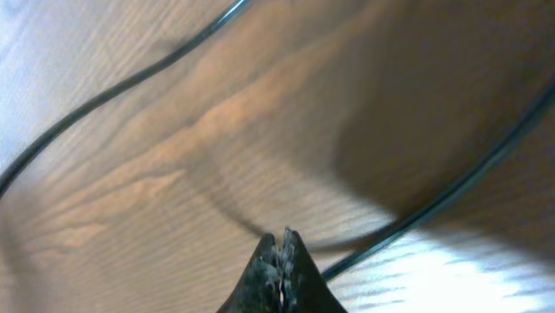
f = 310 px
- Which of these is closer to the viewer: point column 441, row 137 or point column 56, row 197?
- Point column 441, row 137 is closer.
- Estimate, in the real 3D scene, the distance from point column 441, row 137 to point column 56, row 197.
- The distance is about 31.7 cm.
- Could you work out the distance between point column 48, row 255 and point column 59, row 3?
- roughly 23.7 cm
